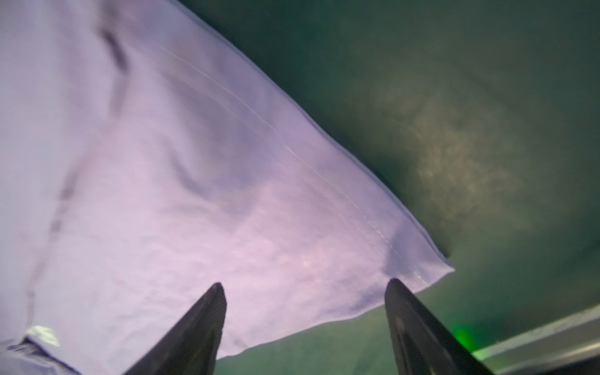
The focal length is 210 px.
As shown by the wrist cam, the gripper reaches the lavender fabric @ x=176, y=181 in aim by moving up.
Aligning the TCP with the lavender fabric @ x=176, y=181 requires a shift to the left.
